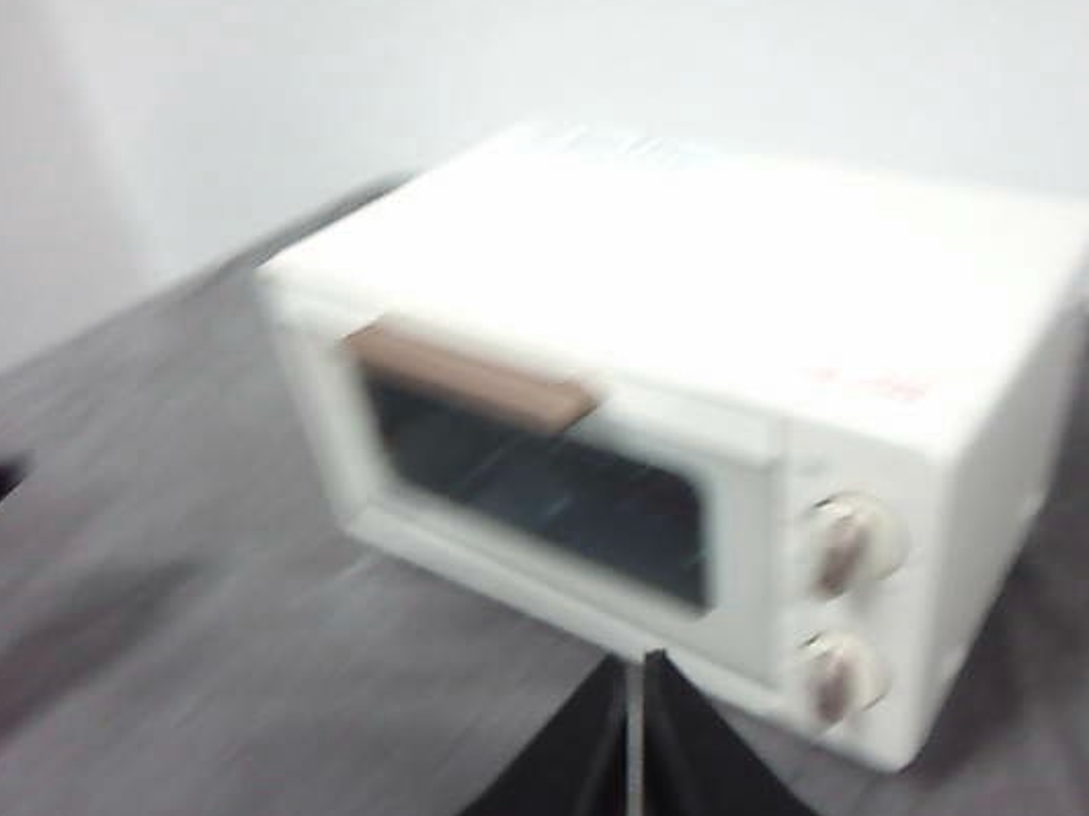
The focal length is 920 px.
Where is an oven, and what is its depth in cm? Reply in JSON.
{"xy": [716, 404], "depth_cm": 34.9}
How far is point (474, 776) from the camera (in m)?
0.459
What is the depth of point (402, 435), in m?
0.508
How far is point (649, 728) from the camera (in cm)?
10.4
